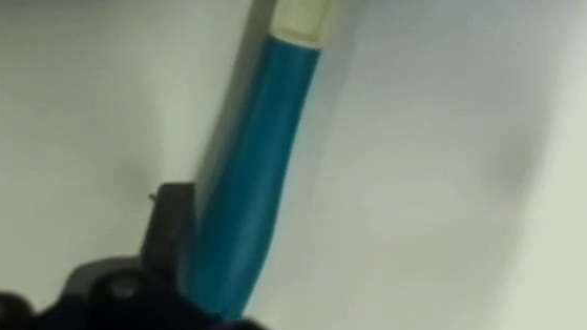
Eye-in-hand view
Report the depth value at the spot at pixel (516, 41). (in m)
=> 0.186 m
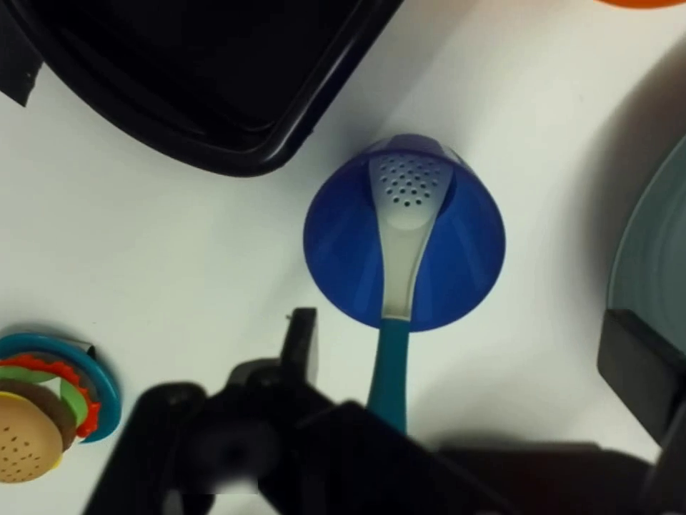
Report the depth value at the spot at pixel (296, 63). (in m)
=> 0.257 m
